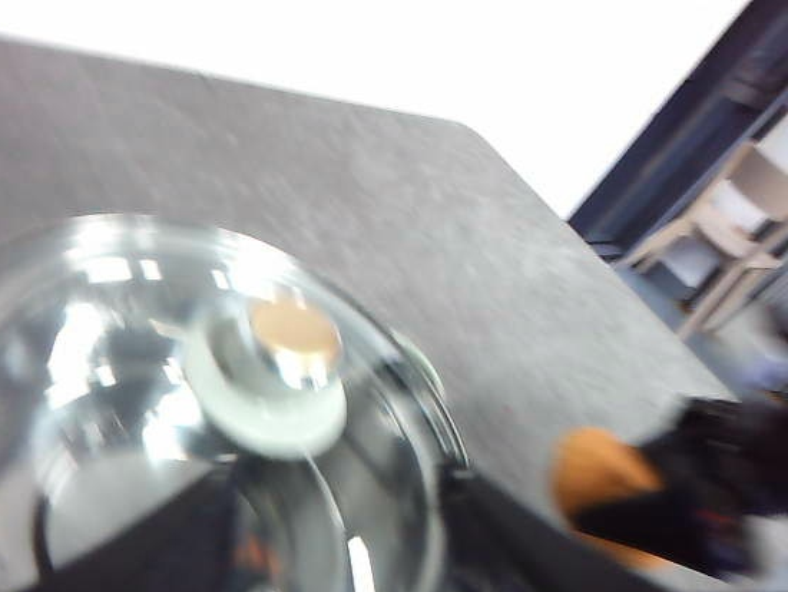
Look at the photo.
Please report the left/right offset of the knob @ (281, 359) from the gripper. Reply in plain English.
Probably 0.8 inches left.
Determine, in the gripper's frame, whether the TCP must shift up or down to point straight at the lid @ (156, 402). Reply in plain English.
Shift down.
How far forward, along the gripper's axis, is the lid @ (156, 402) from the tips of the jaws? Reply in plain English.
8.6 inches forward.
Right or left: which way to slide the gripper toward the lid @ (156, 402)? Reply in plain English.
For the lid @ (156, 402), it's left.
